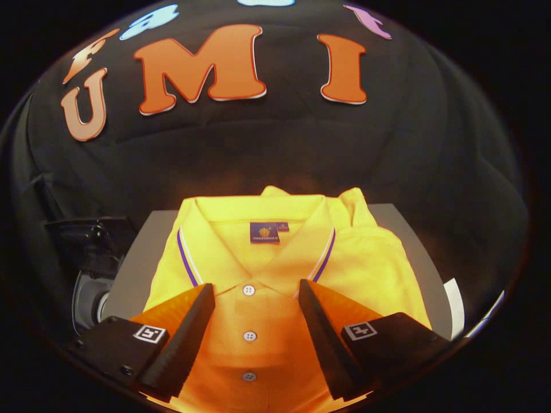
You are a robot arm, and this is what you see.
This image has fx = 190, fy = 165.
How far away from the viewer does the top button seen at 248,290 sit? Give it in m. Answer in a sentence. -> The camera is separated from the top button seen at 248,290 by 0.136 meters.
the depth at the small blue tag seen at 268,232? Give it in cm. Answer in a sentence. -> Relative to the camera, the small blue tag seen at 268,232 sits at a depth of 19.6 centimeters.
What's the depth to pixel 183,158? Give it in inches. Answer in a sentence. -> The range from the camera to pixel 183,158 is 21.3 inches.
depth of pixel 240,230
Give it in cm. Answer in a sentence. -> In camera coordinates, pixel 240,230 has a depth of 19.6 centimeters.
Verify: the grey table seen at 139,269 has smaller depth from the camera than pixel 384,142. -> Yes.
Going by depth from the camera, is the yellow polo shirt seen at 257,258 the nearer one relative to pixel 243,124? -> Yes.
